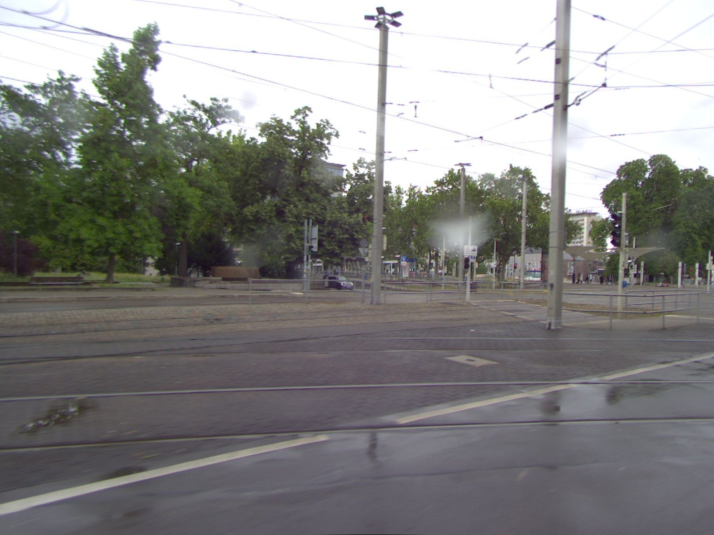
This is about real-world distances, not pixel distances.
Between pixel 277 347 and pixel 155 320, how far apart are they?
5825 mm

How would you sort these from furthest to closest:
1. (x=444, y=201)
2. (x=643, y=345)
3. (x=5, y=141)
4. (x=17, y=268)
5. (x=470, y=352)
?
(x=444, y=201) > (x=17, y=268) > (x=5, y=141) > (x=643, y=345) > (x=470, y=352)

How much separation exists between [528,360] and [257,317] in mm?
8410

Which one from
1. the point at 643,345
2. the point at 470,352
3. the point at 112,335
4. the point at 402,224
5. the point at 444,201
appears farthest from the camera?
the point at 402,224

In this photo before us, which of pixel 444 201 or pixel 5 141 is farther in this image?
pixel 444 201

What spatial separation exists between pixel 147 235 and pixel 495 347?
21.5 m

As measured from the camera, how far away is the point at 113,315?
1283cm

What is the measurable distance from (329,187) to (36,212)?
23898 mm

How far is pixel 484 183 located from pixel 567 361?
2026 inches

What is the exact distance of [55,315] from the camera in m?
12.5

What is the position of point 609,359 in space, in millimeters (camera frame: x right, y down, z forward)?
(4199, 1471, 7127)

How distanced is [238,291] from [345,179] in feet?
57.8

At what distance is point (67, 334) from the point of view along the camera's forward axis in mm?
10157

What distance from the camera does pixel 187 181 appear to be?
30.1 metres

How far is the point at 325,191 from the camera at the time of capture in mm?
37144

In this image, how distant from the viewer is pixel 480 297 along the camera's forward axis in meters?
21.5

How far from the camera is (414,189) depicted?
73.6 meters

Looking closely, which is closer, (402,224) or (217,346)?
(217,346)

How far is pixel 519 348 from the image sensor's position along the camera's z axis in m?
8.24

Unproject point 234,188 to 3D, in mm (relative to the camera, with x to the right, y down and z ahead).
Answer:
(-9837, -6069, 35766)

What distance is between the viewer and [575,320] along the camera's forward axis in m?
12.8

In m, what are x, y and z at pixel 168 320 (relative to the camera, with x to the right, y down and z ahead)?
(-5.23, 1.42, 12.45)
